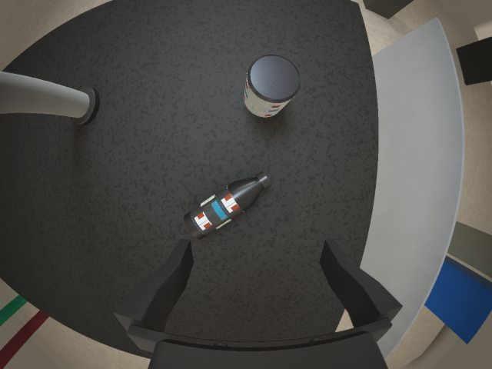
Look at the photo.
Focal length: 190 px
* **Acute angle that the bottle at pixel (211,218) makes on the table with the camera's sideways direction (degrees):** 34
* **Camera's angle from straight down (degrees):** 9
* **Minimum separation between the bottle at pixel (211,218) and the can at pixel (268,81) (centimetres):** 10
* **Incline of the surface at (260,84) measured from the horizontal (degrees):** 0
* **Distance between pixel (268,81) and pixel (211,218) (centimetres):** 22
